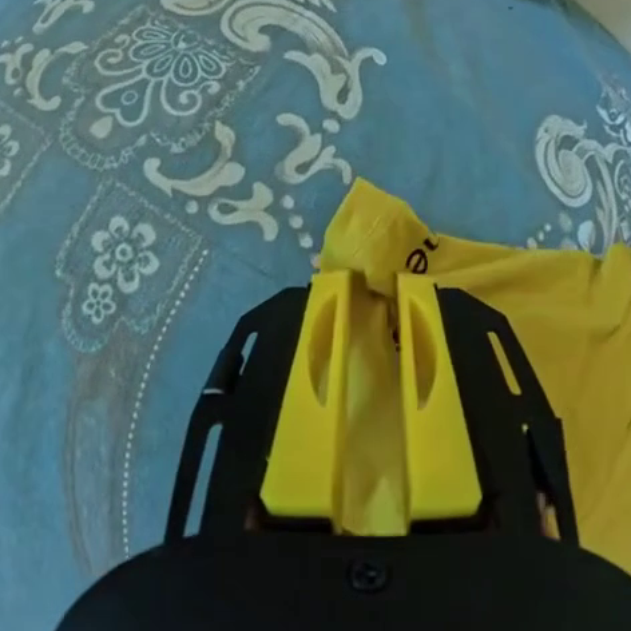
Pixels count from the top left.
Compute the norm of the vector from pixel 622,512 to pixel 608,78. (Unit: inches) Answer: 25.1 inches
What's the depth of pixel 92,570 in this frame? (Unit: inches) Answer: 7.9 inches
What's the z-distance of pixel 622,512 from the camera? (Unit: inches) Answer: 11.2 inches
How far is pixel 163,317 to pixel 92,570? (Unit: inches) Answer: 7.2 inches
